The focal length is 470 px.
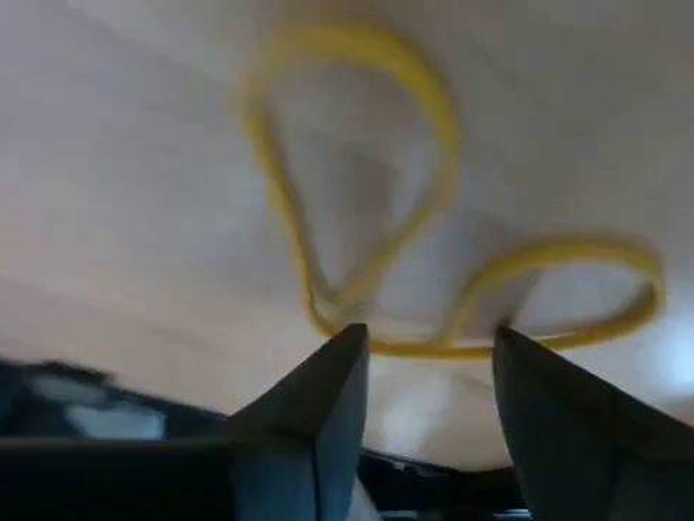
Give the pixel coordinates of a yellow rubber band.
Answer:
(362, 190)

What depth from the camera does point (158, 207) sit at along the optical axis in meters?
0.093

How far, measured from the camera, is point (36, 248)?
11.9cm

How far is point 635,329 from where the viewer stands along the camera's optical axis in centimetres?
8.7

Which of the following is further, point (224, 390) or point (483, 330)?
point (224, 390)

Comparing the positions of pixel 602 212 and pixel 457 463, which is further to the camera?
pixel 457 463

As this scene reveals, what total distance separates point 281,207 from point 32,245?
0.234 ft

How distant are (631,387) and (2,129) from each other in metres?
0.141

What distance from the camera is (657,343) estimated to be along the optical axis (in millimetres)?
90

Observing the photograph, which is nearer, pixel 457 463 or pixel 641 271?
pixel 641 271

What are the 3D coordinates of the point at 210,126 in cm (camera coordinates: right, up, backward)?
(-2.0, 2.0, -7.2)

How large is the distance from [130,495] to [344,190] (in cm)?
5.2

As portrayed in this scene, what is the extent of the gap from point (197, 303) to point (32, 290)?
5.4 centimetres

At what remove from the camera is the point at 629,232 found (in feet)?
0.228

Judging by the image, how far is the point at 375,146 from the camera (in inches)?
2.65

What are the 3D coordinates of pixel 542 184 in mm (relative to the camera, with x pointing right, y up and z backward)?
(28, 11, -66)

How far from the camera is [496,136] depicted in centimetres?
6.1

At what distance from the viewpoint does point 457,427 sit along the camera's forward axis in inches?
6.74
